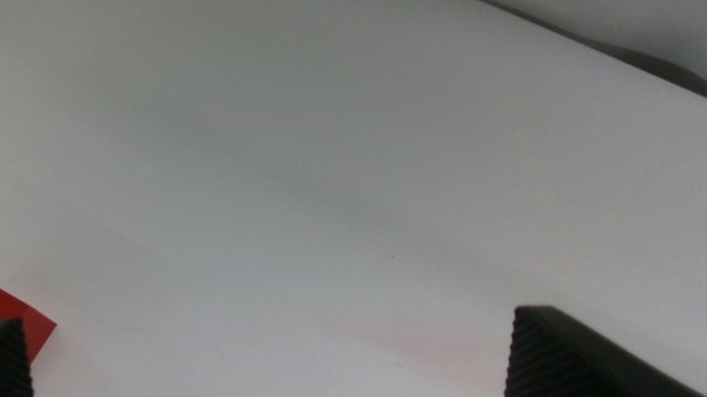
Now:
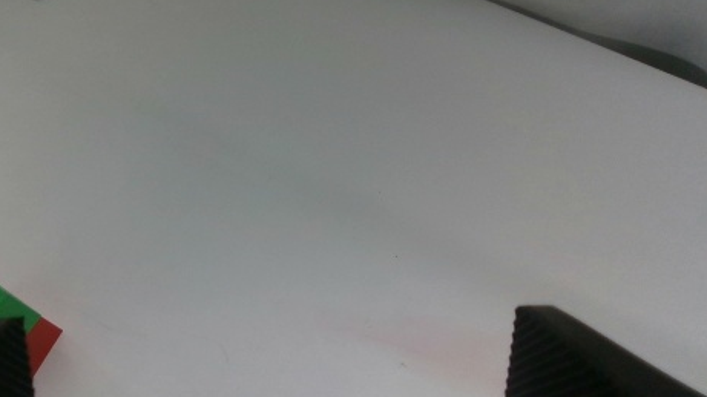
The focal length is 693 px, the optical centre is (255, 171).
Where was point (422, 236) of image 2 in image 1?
[420, 237]
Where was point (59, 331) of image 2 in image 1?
[53, 325]
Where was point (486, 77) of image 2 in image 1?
[487, 80]
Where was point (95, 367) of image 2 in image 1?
[90, 361]
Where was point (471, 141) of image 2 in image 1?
[470, 143]
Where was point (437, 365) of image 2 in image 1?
[433, 366]
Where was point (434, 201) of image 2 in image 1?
[433, 202]
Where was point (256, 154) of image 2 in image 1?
[256, 151]
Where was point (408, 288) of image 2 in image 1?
[405, 289]
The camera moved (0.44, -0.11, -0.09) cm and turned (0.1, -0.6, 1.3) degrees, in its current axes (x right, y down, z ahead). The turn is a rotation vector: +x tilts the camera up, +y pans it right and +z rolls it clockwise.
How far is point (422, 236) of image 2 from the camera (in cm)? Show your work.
In image 1: (420, 237)
Lens distortion: small
Corrected for the turn = (420, 237) rotated by (-0.1, 0.6, -1.3) degrees = (429, 235)
Parallax in x = 429 - 422 = 7 px, too small to triangulate
Estimated depth: about 45.3 cm
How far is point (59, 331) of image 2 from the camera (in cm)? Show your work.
In image 1: (53, 325)
Lens distortion: small
Corrected for the turn = (53, 325) rotated by (-0.1, 0.6, -1.3) degrees = (64, 330)
Parallax in x = 64 - 59 = 5 px, too small to triangulate
Estimated depth: about 43.8 cm
